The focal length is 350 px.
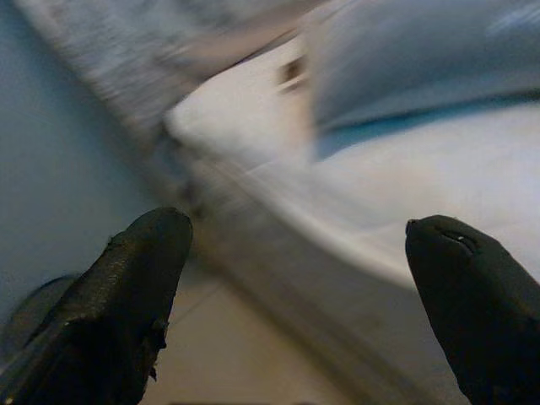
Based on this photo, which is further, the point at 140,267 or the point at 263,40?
the point at 263,40

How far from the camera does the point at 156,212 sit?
9.5cm

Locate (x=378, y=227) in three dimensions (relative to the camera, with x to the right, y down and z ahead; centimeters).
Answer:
(11.4, 2.4, 37.8)

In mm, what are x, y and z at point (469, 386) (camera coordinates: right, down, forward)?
(41, 38, 73)

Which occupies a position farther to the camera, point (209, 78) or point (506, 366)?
point (209, 78)

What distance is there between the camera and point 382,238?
369 millimetres

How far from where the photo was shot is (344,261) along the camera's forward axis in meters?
0.393

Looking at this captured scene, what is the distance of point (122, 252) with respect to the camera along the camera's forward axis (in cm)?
7.2

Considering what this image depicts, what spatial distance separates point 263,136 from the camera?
544 mm

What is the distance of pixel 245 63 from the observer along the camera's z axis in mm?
790

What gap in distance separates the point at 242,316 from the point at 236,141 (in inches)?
21.51

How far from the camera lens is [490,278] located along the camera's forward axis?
0.068m

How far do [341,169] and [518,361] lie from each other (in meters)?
0.394

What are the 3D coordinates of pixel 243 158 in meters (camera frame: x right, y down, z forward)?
(-0.048, -0.075, 0.548)

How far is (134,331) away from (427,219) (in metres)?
0.077

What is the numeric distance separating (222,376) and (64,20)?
824mm

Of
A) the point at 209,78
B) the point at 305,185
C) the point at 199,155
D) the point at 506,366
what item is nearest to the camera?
the point at 506,366

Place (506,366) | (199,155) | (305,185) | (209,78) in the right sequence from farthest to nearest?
(209,78) > (199,155) > (305,185) > (506,366)

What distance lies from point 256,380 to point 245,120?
61.9 cm

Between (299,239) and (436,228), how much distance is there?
37.8 cm

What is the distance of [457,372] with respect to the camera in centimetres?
7.7

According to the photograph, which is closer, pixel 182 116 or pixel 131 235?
pixel 131 235

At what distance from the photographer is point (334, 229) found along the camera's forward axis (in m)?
0.406
